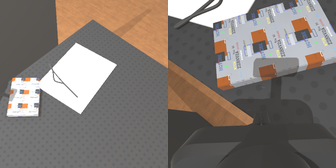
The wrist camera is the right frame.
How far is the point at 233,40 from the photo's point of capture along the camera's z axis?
0.196m

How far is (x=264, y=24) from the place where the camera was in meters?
0.192

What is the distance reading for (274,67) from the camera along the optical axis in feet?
0.531

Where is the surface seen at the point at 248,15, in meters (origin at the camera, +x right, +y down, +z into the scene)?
(-0.006, -0.124, 0.206)

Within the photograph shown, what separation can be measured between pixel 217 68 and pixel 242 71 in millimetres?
42

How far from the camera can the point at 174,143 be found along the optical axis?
57.3 cm

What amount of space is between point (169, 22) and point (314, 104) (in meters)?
0.347

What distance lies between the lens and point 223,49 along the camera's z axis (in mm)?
194

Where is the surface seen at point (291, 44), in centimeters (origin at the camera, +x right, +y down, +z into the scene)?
(6.0, -6.1, 16.7)

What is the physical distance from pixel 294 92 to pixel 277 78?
0.035m

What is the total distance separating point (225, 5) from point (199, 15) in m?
0.061

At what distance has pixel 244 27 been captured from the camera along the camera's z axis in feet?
0.654

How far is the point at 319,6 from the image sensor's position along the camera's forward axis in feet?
0.582

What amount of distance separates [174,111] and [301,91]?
98.0 cm

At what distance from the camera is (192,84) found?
123.9 centimetres

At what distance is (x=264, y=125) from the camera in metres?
0.085

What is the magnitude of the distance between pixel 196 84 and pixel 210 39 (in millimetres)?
1110

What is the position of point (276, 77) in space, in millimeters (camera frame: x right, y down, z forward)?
(39, -10, 176)
